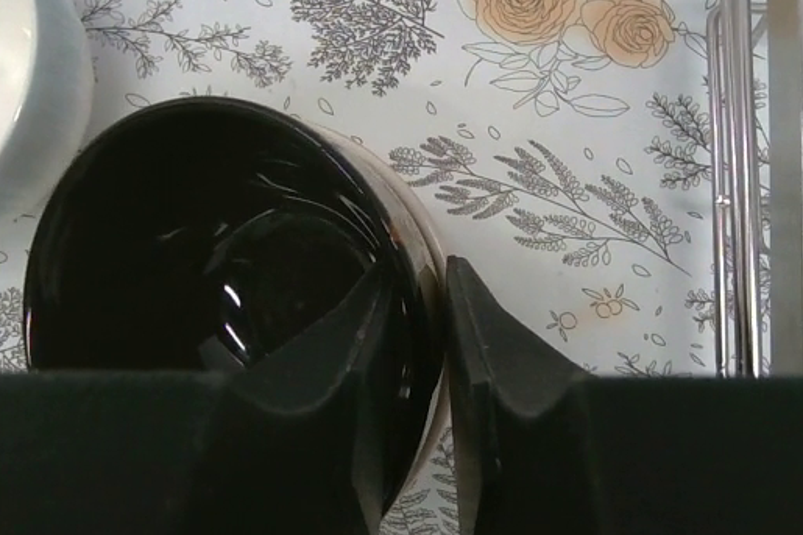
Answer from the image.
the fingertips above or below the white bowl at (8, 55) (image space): below
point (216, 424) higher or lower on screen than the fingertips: lower
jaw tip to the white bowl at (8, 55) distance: 19.8 cm
